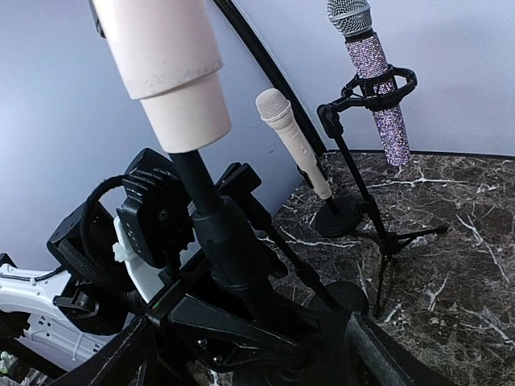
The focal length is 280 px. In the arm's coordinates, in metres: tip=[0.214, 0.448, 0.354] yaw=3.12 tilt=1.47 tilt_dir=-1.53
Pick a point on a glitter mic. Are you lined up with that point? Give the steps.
Glitter mic: at (390, 129)
Where the gripper would land if lowered straight down: below the picture
Gap right in the picture ≈ 0.149 m
Gap up in the picture ≈ 0.261 m
Picture right, in the arm's axes = (cos(yaw), sin(yaw)) = (cos(3.12), sin(3.12)) = (-1.000, 0.022)
Picture up, in the arm's axes = (-sin(yaw), cos(yaw)) = (-0.022, -1.000)
Move = gap right × picture right + gap up × picture up = 0.149 × (-1.000, 0.022) + 0.261 × (-0.022, -1.000) = (-0.155, -0.258) m
New position = tip + move = (0.214, 0.448) + (-0.155, -0.258) = (0.059, 0.190) m
Length of the move = √((-0.155)² + (-0.258)²) = 0.301 m
Lined up (within 0.02 m)? 0.301 ≥ 0.02, so no
